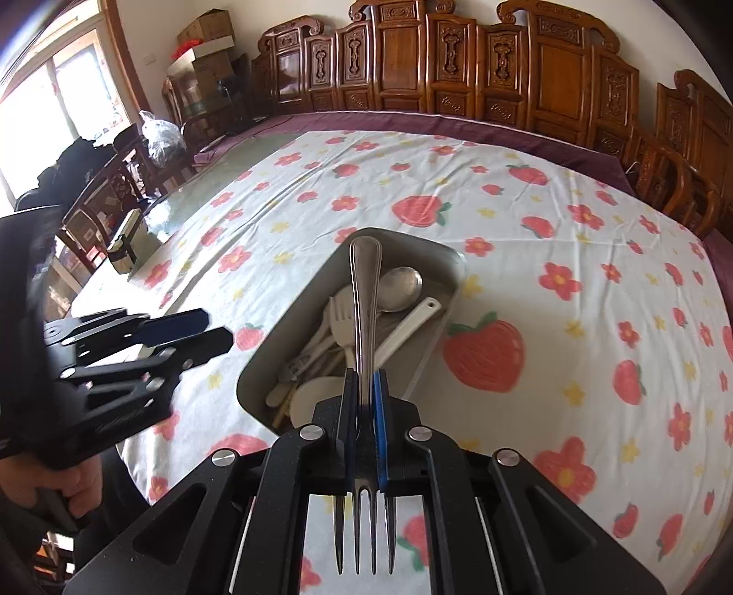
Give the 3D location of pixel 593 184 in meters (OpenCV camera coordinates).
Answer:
(0.452, -0.247, 0.381)

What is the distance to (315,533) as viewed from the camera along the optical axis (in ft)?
0.544

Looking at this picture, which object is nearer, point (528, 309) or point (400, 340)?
point (400, 340)

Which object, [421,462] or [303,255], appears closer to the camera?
[421,462]

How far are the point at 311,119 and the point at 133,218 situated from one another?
103.6 centimetres

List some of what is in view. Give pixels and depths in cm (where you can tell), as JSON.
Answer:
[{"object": "grey metal tray", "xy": [293, 330], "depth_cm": 24.4}, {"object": "steel fork", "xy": [364, 293]}, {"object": "small box", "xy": [124, 250]}, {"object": "metal spoon", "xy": [401, 282], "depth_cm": 26.8}]

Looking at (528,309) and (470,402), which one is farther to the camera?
(528,309)

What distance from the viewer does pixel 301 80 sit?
46.19 inches

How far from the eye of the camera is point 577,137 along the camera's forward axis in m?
0.711

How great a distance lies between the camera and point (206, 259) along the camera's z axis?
0.388 meters

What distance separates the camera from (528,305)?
25.8 cm

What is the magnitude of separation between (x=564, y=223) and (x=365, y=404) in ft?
1.303

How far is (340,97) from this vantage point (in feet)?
3.774

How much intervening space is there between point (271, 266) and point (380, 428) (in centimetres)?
30.6

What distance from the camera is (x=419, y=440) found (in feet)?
0.250

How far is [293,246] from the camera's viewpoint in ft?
1.202

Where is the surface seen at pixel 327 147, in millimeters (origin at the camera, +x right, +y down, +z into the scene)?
(-86, -372, 573)

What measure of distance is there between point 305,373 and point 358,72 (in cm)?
143.2
